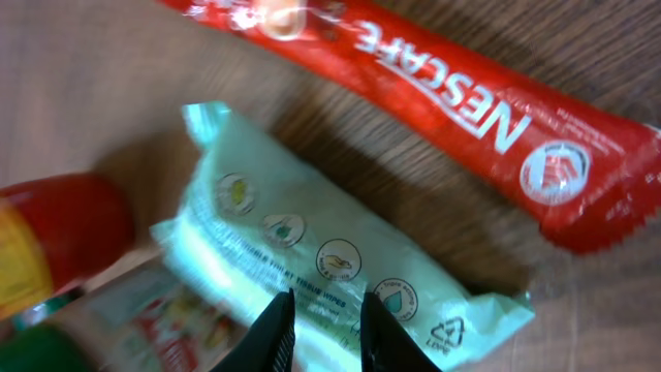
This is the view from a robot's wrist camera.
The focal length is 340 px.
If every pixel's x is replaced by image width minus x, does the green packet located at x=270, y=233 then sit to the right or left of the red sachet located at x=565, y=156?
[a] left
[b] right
b
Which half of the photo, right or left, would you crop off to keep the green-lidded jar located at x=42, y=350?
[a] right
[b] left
a
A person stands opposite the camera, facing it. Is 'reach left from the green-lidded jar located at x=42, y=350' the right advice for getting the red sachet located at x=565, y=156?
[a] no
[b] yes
b
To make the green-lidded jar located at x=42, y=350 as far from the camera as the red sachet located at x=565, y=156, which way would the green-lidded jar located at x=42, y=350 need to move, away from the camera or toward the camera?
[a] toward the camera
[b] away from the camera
a
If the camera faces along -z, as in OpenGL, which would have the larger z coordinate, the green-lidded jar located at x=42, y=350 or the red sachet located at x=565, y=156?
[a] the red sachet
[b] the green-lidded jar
a
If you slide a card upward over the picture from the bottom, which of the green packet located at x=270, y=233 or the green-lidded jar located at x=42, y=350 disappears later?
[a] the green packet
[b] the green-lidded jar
a
